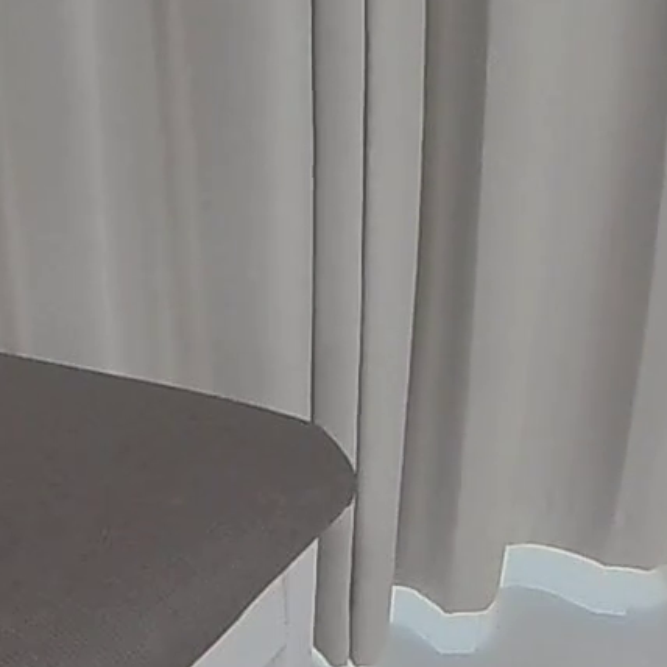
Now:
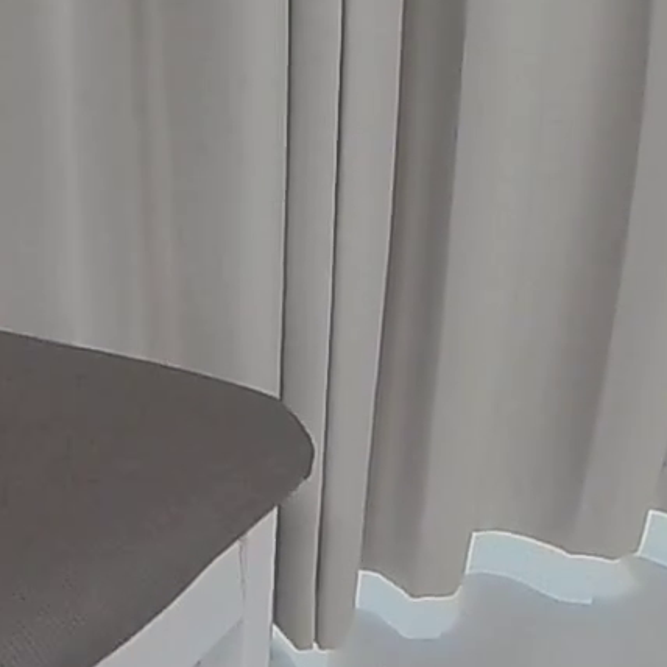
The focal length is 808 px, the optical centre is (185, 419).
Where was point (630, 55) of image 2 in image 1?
[652, 63]
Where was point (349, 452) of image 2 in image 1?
[382, 470]
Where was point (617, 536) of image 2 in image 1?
[652, 547]
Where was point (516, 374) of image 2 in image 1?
[546, 386]
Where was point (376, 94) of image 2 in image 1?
[401, 111]
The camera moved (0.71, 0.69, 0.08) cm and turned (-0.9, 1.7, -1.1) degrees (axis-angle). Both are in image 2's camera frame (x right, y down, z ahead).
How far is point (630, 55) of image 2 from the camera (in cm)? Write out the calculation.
Same point in image 1: (652, 63)
Lens distortion: too large to triangulate
Depth ≈ 69.6 cm
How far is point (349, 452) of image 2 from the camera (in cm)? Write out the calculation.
Same point in image 1: (382, 470)
Lens distortion: small
Corrected for the turn = (382, 470) rotated by (0.9, -1.7, 1.1) degrees = (356, 460)
Disparity in y = 460 − 452 = 8 px, too small to triangulate
Depth ≈ 70.8 cm
